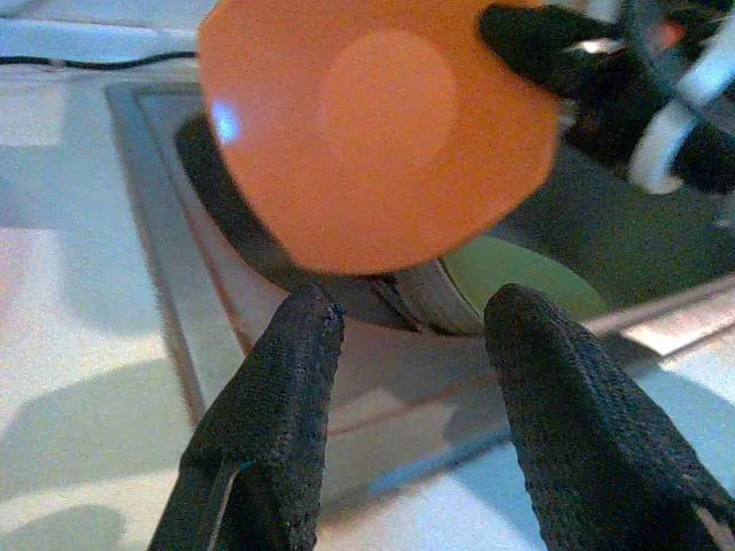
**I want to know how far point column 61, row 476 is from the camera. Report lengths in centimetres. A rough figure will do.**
13 centimetres

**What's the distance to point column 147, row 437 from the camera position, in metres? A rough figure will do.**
0.14 metres

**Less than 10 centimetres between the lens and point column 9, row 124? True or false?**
false

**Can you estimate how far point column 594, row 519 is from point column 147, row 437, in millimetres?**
128 millimetres

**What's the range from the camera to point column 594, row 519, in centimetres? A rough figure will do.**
6 centimetres

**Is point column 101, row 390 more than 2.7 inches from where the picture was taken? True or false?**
true

